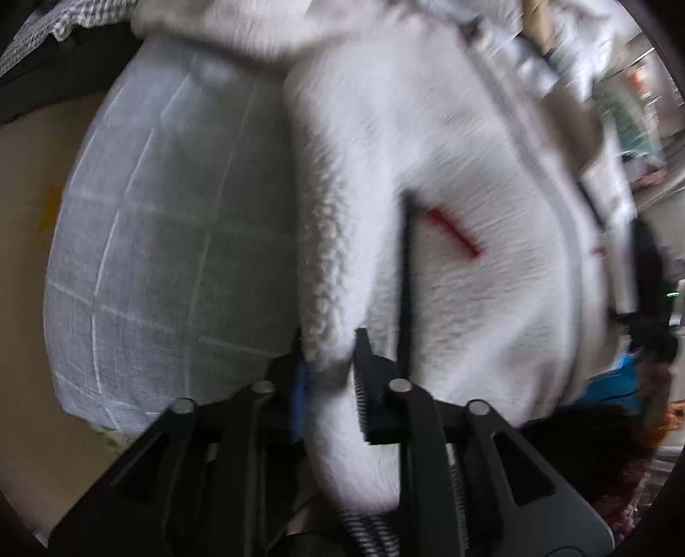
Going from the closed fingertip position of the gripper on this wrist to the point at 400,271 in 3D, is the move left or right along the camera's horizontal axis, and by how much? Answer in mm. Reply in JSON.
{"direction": "right", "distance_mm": 39}

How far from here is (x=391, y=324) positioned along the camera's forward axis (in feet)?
0.46

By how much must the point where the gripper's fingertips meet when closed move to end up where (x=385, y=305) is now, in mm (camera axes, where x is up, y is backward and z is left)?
(18, -9, -28)

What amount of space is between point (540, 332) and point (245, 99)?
30.4cm

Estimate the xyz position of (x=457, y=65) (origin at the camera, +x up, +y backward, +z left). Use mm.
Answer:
(251, -214, -151)

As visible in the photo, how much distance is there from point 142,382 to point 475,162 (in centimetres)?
27.9

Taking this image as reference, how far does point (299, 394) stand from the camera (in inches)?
3.14

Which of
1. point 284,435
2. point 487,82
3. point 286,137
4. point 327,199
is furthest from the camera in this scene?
point 487,82

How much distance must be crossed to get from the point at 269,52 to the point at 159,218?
150mm

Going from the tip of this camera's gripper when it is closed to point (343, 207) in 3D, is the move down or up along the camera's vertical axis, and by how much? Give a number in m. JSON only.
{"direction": "up", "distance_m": 0.064}

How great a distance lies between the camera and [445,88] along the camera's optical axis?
194 mm

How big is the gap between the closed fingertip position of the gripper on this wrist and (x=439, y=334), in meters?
0.06

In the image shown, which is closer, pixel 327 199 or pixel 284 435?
pixel 284 435

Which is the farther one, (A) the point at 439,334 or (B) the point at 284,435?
(A) the point at 439,334

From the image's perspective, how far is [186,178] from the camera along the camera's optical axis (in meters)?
0.14

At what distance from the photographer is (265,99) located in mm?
161

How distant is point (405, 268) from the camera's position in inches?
5.92

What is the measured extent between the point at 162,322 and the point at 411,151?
0.19 m

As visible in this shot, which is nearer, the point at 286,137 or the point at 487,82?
the point at 286,137

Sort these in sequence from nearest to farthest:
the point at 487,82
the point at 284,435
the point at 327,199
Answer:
the point at 284,435, the point at 327,199, the point at 487,82

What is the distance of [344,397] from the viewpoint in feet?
0.36

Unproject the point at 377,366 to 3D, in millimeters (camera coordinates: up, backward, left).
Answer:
(-34, -92, -16)

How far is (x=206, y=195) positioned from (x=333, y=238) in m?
0.09

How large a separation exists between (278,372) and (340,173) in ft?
0.30

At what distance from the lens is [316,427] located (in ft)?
0.35

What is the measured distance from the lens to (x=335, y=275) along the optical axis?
109 millimetres

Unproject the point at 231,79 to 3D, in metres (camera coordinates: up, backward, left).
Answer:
(0.157, -0.158, 0.082)
